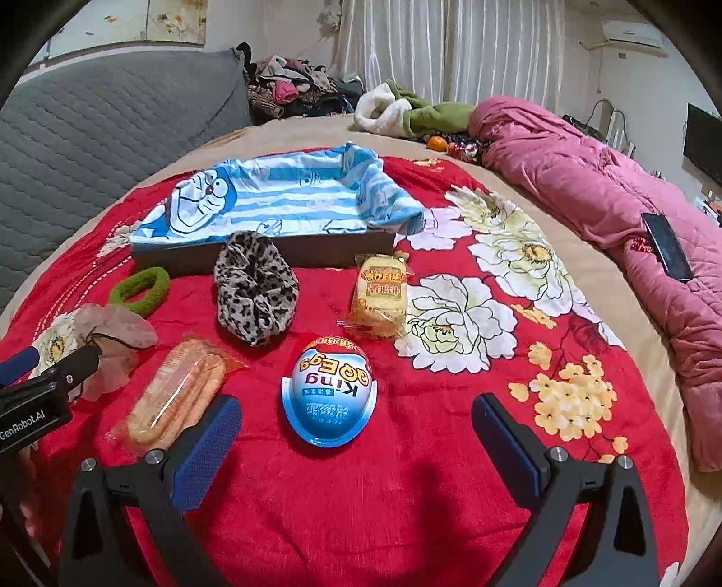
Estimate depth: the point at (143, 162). I'd estimate 63.5 centimetres.
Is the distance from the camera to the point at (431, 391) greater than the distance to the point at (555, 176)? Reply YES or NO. NO
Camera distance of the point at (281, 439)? I'd say 14.2 centimetres.
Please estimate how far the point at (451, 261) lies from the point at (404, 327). Estimated: 10.2 centimetres.
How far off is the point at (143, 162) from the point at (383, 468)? It comes to 110.4 centimetres.
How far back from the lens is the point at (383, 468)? That's 13.3 centimetres.
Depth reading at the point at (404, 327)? About 21.0 centimetres.
